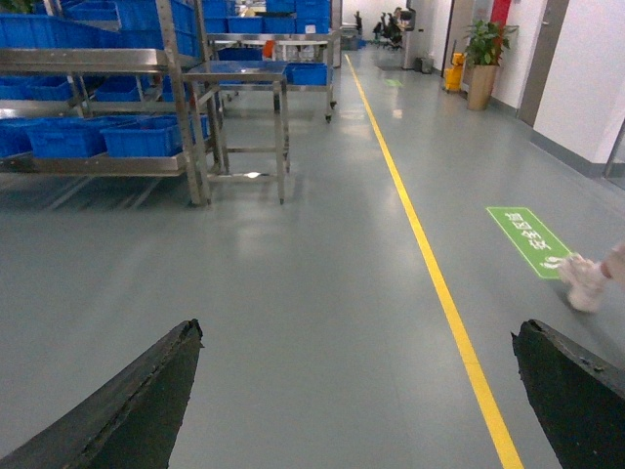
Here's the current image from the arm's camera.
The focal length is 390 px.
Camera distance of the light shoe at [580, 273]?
159.1 centimeters
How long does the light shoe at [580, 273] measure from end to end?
24.7 centimeters
